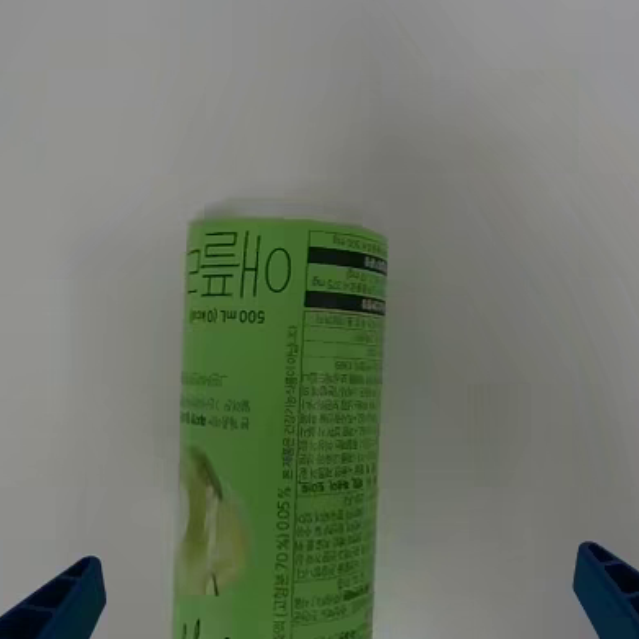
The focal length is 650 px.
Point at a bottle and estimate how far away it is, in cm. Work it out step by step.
Pixel: (286, 515)
Edges: (177, 552), (375, 560)
Size in the image = sqrt((375 - 177)^2 + (560 - 552)^2) = 198 px
Real size ≈ 5.8 cm
Distance from the camera = focal length * real size / size in the image = 650 * 5.8 / 198 = 19.0 cm
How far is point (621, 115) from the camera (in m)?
0.228
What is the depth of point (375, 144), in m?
0.236
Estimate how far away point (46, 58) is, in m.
0.249
